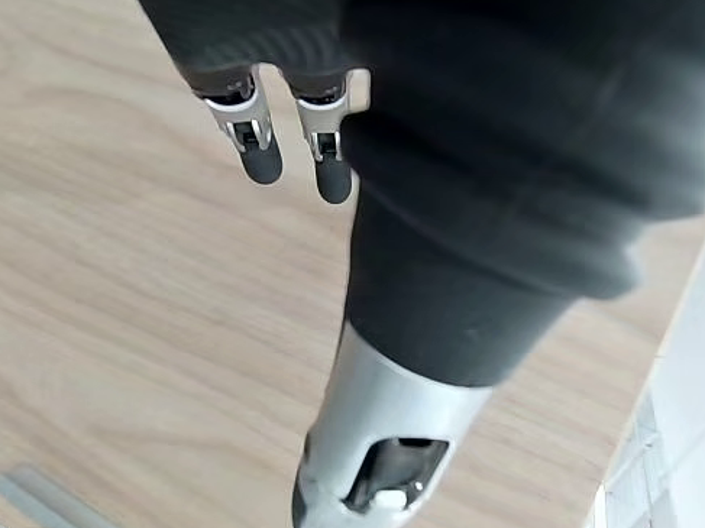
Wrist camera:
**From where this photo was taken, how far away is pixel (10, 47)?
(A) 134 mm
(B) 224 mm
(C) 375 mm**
(C) 375 mm

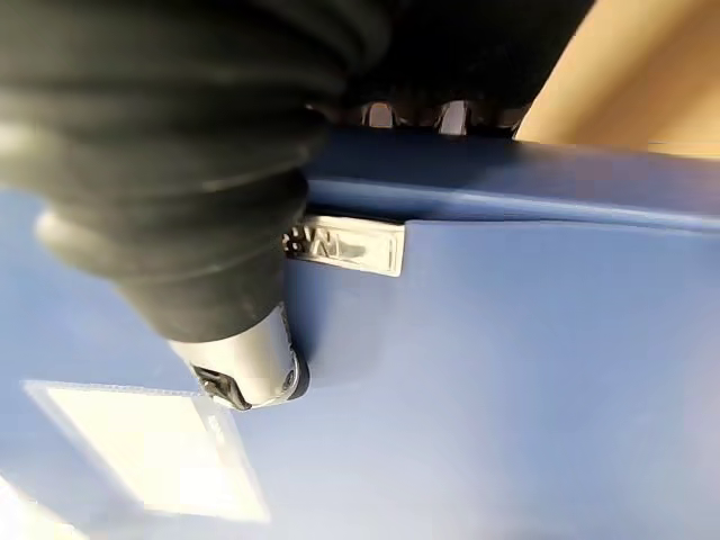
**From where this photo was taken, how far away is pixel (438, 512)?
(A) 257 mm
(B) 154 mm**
(B) 154 mm

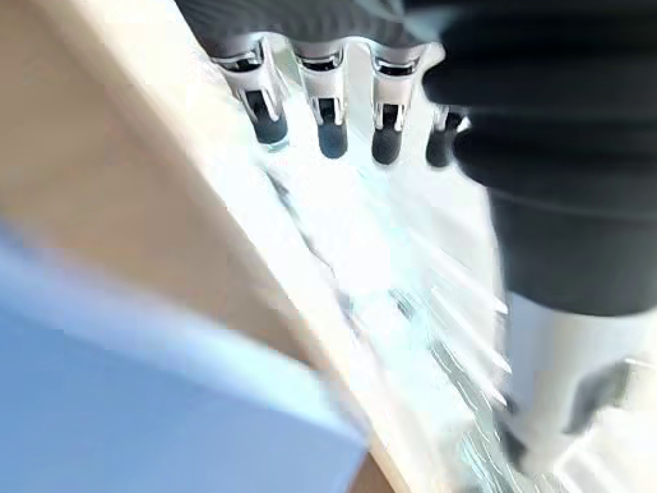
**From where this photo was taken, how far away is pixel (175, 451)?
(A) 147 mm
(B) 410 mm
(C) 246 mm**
(A) 147 mm

